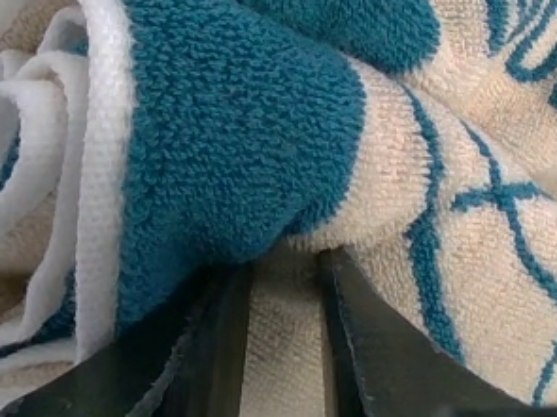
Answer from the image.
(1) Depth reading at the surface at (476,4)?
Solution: 15.8 centimetres
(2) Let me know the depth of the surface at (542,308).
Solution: 16.4 centimetres
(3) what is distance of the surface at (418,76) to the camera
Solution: 14.3 centimetres
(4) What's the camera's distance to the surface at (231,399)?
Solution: 11.0 centimetres
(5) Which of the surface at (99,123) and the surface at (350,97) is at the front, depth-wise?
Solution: The surface at (99,123)
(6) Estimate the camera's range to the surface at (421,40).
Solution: 13.7 centimetres
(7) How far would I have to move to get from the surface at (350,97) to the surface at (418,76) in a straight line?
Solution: 2.8 centimetres
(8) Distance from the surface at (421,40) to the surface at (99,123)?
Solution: 6.6 centimetres
